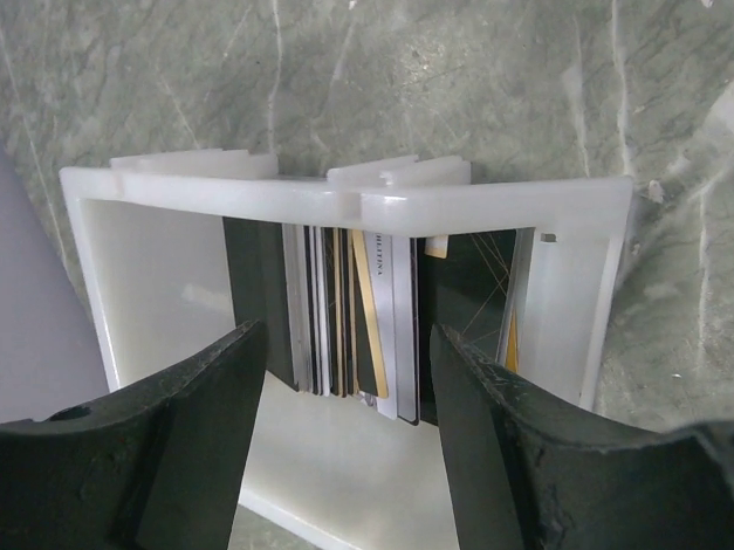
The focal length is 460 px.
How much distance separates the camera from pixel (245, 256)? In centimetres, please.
21.1 centimetres
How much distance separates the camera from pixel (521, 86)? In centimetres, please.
15.2 centimetres
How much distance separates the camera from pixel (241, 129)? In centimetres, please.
21.8 centimetres
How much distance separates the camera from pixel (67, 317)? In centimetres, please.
35.5 centimetres
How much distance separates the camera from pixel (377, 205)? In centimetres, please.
10.1 centimetres
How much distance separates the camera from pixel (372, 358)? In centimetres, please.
18.6 centimetres
